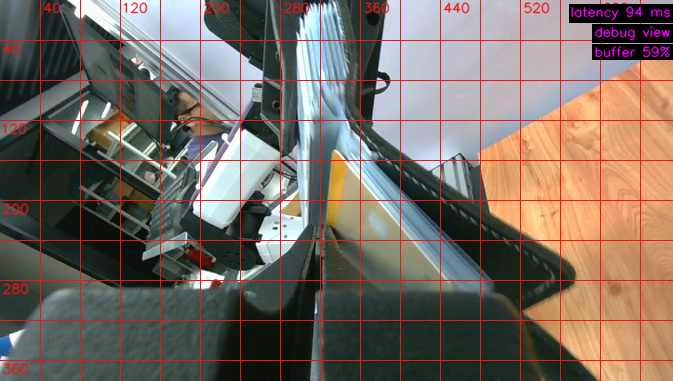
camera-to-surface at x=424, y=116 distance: 0.7 m
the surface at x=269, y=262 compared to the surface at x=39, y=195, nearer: The surface at x=269, y=262
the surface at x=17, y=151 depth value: 3.7 m
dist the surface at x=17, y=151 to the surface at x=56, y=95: 0.7 m
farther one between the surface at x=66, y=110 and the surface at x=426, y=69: The surface at x=66, y=110
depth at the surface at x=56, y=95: 3.8 m
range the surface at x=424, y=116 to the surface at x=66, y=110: 4.6 m
